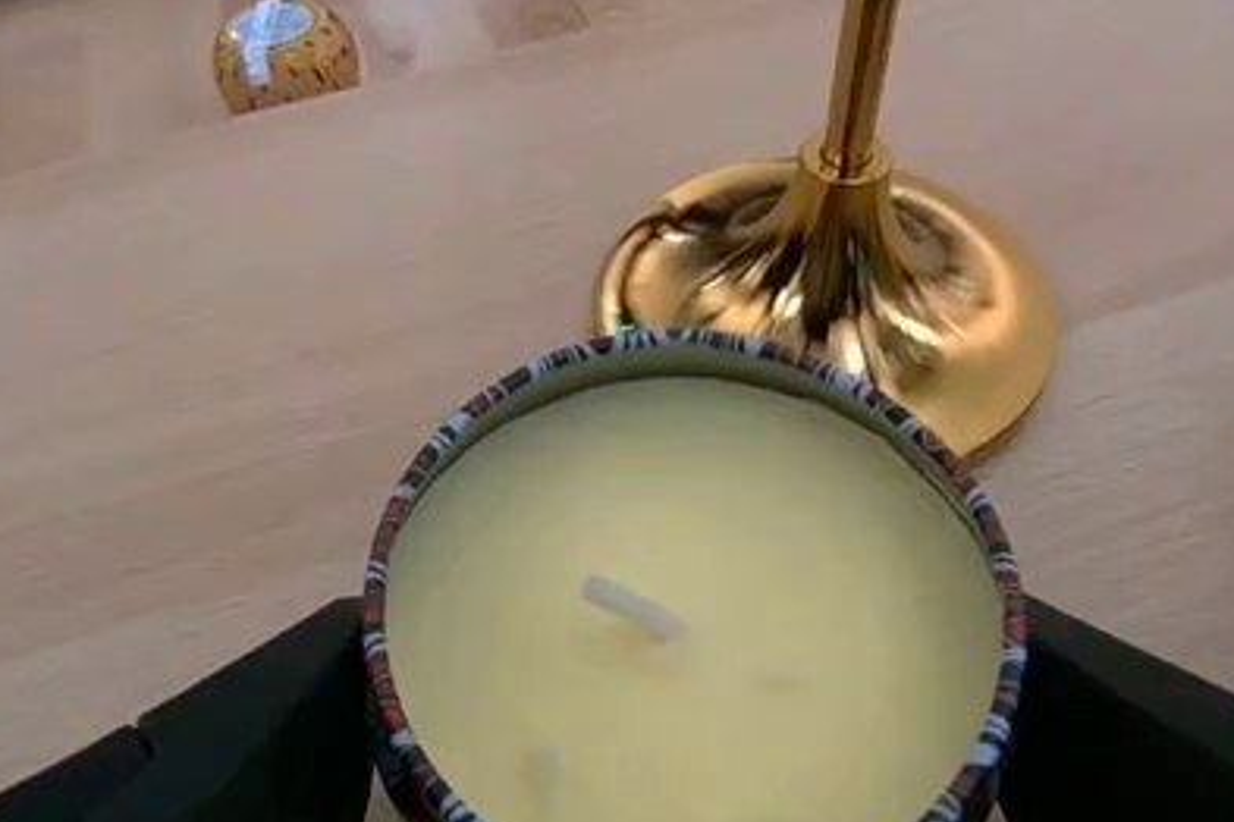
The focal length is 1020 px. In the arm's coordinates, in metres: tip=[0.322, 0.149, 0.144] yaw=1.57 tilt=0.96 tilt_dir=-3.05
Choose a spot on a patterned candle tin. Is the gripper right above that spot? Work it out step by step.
Patterned candle tin: pixel (692, 647)
Where the gripper would land: (667, 637)
Offset right in the picture: about 0.003 m
Offset up in the picture: about -0.007 m
Picture right, in the arm's axes = (cos(yaw), sin(yaw)) = (cos(1.57), sin(1.57)) = (0.001, 1.000)
Picture up, in the arm's axes = (-sin(yaw), cos(yaw)) = (-1.000, 0.001)
Move = offset right * picture right + offset up * picture up = 0.003 * (0.001, 1.000) + (-0.007) * (-1.000, 0.001) = (0.007, 0.003) m
New position = tip + move = (0.322, 0.149) + (0.007, 0.003) = (0.329, 0.152) m
Distance to move = sqrt(0.007^2 + 0.003^2) = 0.008 m
Lined up (within 0.02 m)? 0.008 < 0.02, so yes
